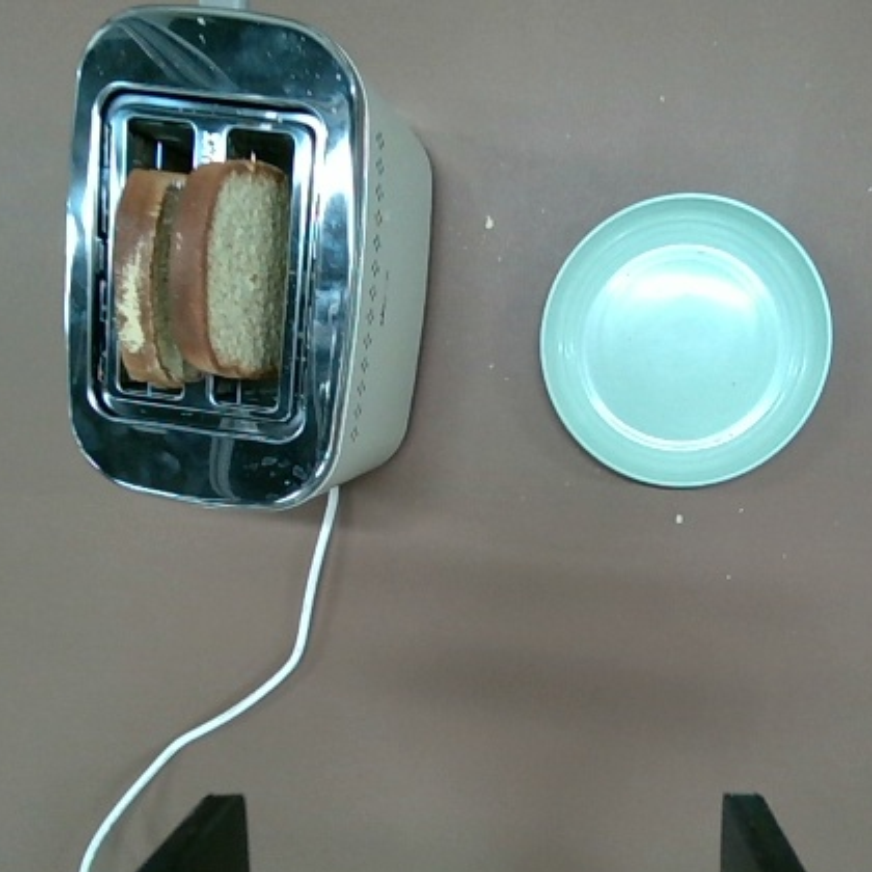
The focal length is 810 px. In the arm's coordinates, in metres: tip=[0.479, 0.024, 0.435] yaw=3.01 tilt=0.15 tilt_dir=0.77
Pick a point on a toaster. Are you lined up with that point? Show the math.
Toaster: pixel (389, 270)
Going straight down, the gripper lands at: (580, 468)
Offset right in the picture ~ -0.107 m
Offset up in the picture ~ 0.135 m
Picture right, in the arm's axes = (cos(yaw), sin(yaw)) = (cos(3.01), sin(3.01)) = (-0.991, 0.131)
Picture up, in the arm's axes = (-sin(yaw), cos(yaw)) = (-0.131, -0.991)
Move = offset right * picture right + offset up * picture up = -0.107 * (-0.991, 0.131) + 0.135 * (-0.131, -0.991) = (0.088, -0.148) m
Goal = tip + move = (0.479, 0.024) + (0.088, -0.148) = (0.567, -0.124) m
Length of the move = sqrt(0.088**2 + (-0.148)**2) = 0.172 m
Lined up (within 0.02 m)? 0.172 >= 0.02, so no
